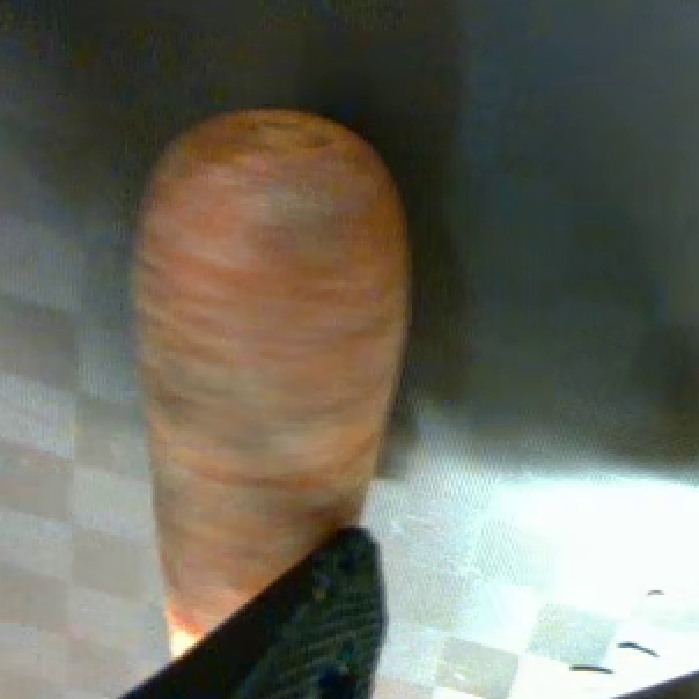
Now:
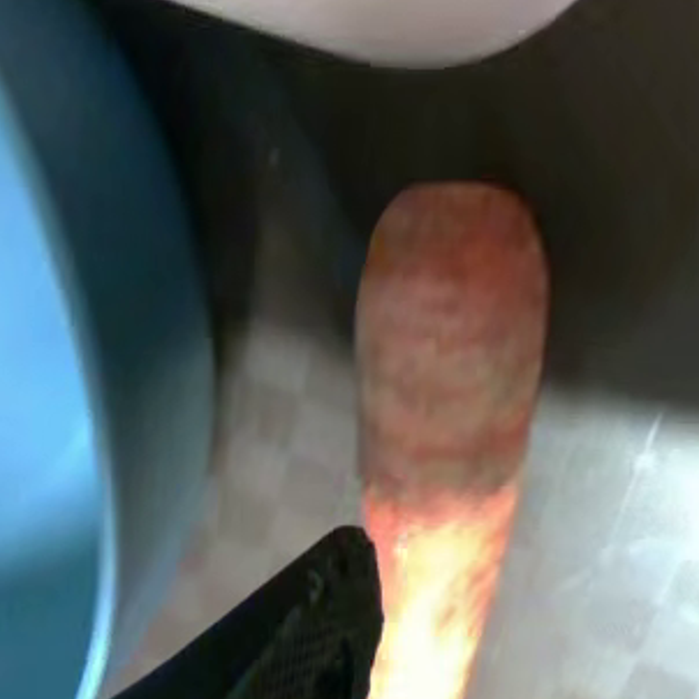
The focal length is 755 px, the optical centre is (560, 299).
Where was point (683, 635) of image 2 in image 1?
[498, 605]
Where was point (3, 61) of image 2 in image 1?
out of view
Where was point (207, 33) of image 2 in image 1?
out of view
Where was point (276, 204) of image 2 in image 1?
out of view
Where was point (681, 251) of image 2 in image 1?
[441, 159]
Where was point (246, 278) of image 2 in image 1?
out of view
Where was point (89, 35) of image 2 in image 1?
out of view
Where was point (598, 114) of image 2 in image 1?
out of view
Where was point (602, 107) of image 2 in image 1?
out of view
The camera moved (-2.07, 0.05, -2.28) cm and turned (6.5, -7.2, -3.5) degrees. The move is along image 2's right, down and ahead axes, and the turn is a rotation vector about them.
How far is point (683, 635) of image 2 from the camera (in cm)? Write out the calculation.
In image 1: (498, 605)
Lens distortion: small
Corrected for the turn = (498, 605) rotated by (-6.5, 7.2, 3.5) degrees = (570, 707)
Shift in x = 570 - 683 = -113 px
Pixels from centre = 570 - 560 = 10 px
Depth = (focal length × move right - pixels from centre × move ahead) / shift = (755 × (-2.07) - 10 × (-2.28)) / (-113) = (-1562.85 - (-22.8)) / (-113) = -1540.05 / (-113) = 13.6 cm
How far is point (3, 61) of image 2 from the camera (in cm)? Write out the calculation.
In image 1: out of view, so can't triangulate
Depth by eye ≈ 8.5 cm
